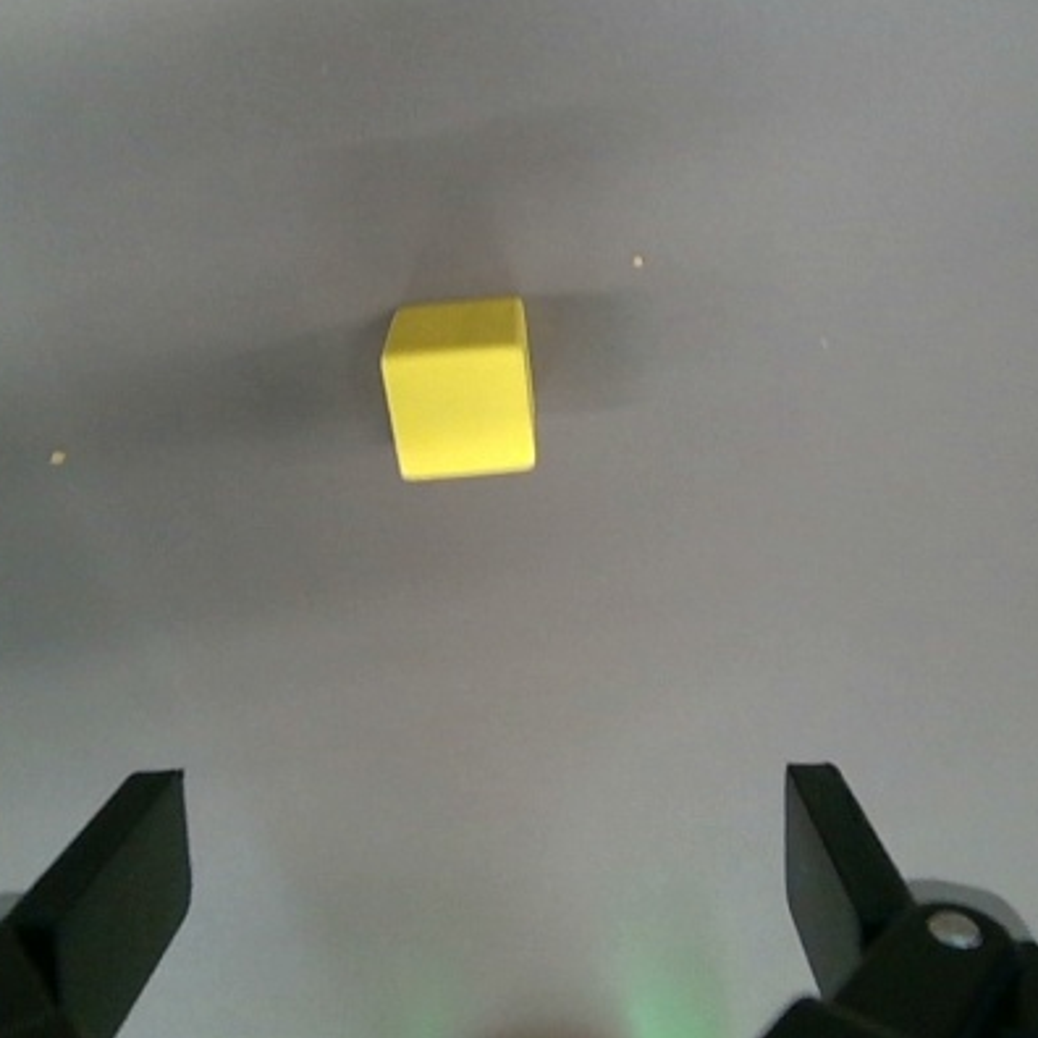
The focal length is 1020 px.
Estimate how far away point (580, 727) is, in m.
0.50
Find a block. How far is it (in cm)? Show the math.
Position in the image: (462, 389)
Edge pixels: (450, 299), (466, 477)
Size in the image = √((466 − 450)² + (477 − 299)²) = 179 px
Physical size ≈ 6.9 cm
Distance from the camera = focal length × physical size / size in the image = 1020 × 6.9 / 179 = 39.3 cm
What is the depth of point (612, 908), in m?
0.56
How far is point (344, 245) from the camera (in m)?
0.39
